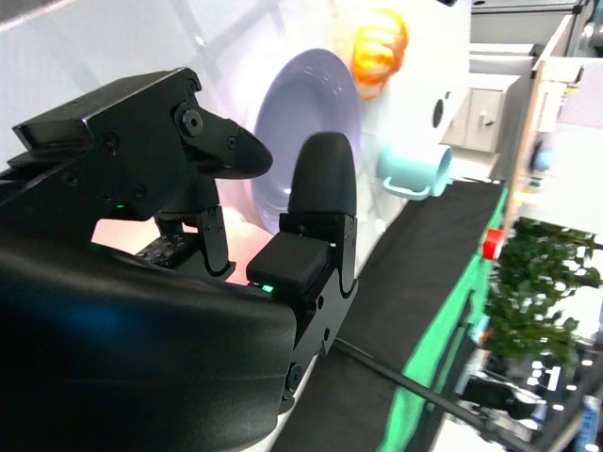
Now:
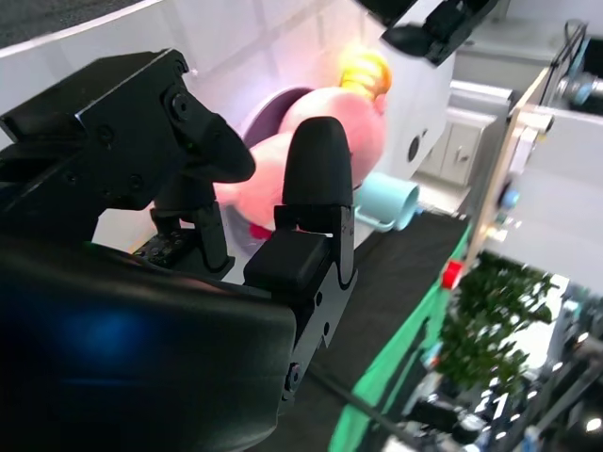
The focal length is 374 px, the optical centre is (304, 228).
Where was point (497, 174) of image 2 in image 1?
[526, 136]
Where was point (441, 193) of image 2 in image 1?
[468, 162]
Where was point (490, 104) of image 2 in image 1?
[511, 64]
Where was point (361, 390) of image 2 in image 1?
[412, 370]
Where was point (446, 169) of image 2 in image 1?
[470, 138]
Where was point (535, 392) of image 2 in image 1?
[590, 361]
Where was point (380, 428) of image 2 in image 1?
[435, 409]
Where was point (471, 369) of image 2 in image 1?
[520, 342]
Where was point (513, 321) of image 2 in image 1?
[558, 289]
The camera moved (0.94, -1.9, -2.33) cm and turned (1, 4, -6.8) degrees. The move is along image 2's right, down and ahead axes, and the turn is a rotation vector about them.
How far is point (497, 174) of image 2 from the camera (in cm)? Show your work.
Match in image 1: (526, 136)
Lens distortion: small
Corrected for the turn = (526, 136) rotated by (-1, -4, 6.8) degrees = (500, 171)
Parallax in x = 500 - 497 = 3 px, too small to triangulate
Depth by eye ~ 192.5 cm
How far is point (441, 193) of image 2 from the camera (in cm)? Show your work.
Match in image 1: (468, 162)
Lens distortion: small
Corrected for the turn = (468, 162) rotated by (-1, -4, 6.8) degrees = (443, 188)
Parallax in y = 188 - 193 = -5 px, too small to triangulate
Depth by eye ~ 213.3 cm
